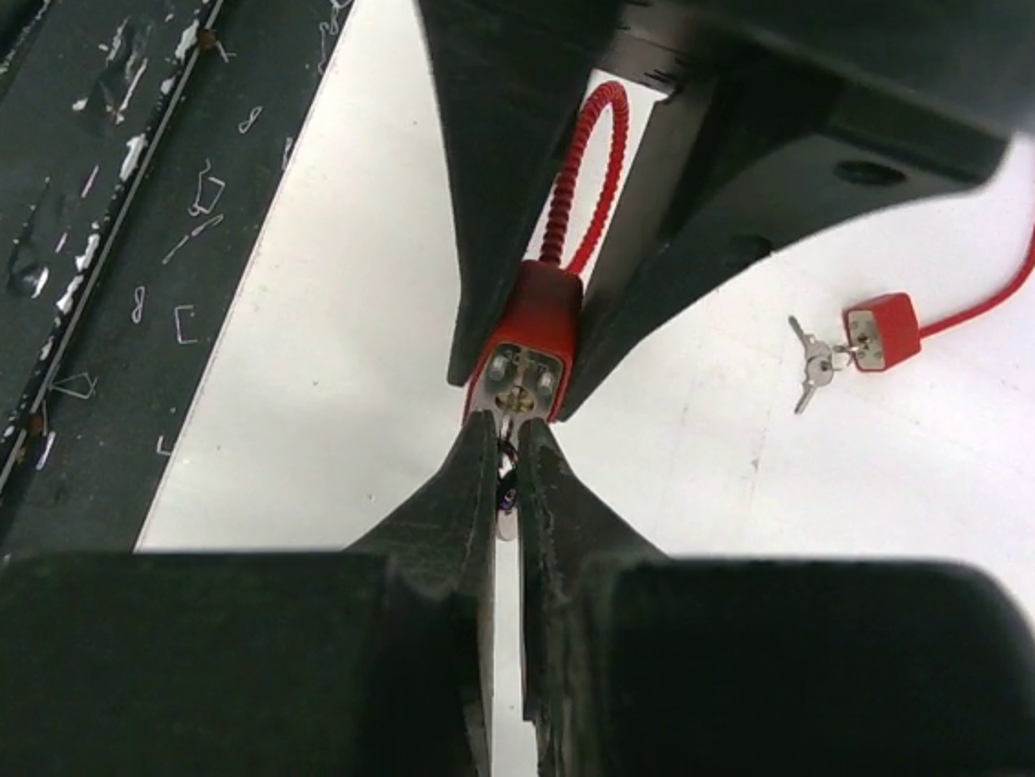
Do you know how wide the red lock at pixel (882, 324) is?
Roughly 3.5 centimetres
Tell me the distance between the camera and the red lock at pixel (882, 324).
Roughly 35.0 centimetres
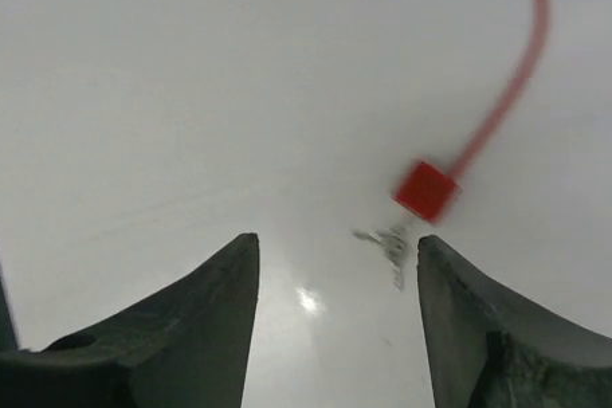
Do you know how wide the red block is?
Roughly 3.2 centimetres
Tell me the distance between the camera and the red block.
Roughly 34.0 centimetres
